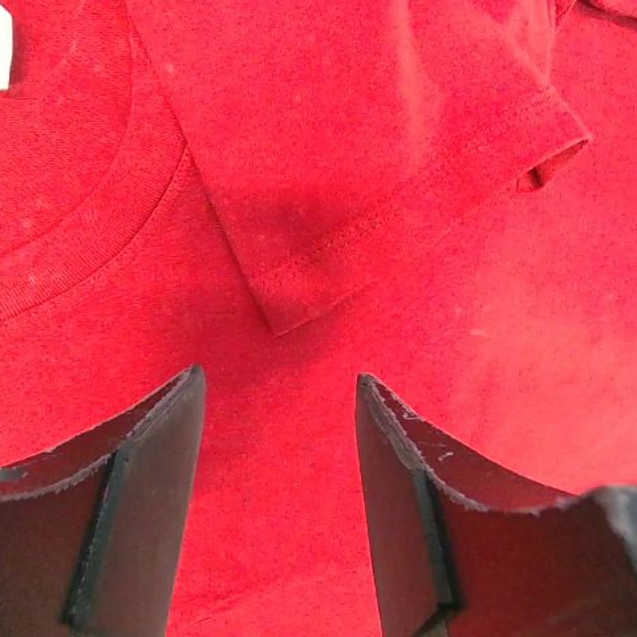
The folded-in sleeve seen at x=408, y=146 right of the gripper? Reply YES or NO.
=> YES
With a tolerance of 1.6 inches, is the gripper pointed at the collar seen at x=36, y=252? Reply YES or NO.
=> NO
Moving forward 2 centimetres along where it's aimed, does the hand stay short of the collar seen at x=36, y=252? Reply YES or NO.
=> YES
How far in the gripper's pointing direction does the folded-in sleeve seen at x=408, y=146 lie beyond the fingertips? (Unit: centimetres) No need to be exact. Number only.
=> 9
